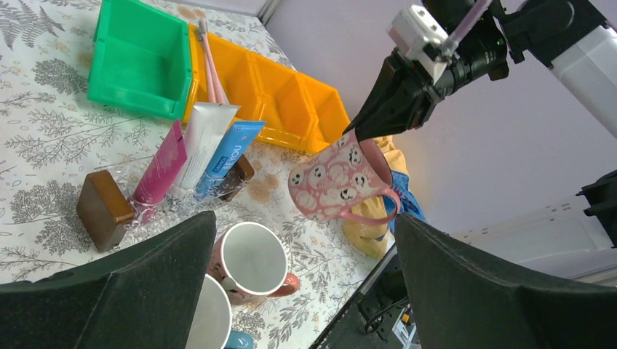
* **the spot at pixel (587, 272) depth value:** 26.9 in.
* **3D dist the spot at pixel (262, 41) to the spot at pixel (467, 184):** 25.2 in.
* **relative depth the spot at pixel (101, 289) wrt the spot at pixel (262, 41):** -29.8 in.
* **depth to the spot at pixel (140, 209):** 12.9 in.
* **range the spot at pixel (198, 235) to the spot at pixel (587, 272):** 34.7 in.
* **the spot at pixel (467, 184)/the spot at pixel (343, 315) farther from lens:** The spot at pixel (467, 184).
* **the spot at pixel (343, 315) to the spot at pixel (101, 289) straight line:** 19.0 in.
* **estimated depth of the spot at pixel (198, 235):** 5.0 in.
